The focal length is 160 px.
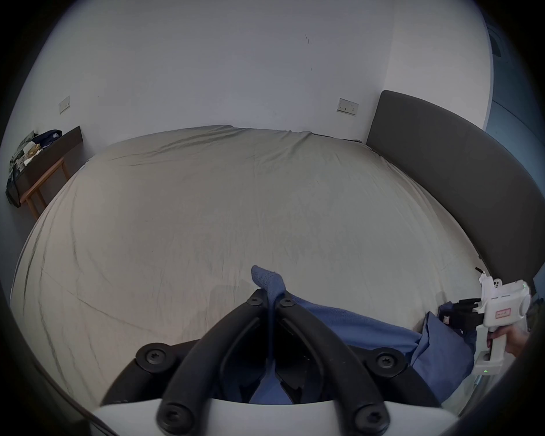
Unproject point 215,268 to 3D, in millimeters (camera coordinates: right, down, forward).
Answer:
(-94, 84, 253)

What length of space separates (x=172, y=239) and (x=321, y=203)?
359 millimetres

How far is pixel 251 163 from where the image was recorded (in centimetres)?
54.4

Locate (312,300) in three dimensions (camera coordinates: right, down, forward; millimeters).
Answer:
(62, 129, 233)

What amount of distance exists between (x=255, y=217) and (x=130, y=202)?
0.35 meters

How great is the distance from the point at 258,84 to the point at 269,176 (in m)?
0.71

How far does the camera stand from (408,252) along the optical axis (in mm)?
325

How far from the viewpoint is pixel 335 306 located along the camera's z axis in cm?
22.5

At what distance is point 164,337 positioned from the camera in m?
0.16

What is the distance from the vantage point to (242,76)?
70.3cm

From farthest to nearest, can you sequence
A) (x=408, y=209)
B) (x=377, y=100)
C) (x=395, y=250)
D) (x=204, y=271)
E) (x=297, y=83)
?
1. (x=377, y=100)
2. (x=297, y=83)
3. (x=408, y=209)
4. (x=395, y=250)
5. (x=204, y=271)

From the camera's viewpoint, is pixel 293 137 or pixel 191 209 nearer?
pixel 191 209

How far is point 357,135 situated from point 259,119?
2.533 feet

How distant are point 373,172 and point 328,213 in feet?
1.60

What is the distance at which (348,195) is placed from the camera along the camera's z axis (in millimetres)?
474

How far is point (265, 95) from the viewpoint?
2.661 feet

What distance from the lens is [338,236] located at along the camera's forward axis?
340 millimetres

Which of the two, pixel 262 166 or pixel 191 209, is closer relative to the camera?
pixel 191 209

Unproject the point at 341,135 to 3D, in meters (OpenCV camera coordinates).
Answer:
(0.524, -0.629, 1.073)

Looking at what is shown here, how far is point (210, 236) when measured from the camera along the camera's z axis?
0.30 meters

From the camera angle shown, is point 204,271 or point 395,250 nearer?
point 204,271

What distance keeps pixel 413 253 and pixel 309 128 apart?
3.262 ft

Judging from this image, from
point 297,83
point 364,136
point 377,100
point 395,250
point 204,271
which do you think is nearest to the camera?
point 204,271
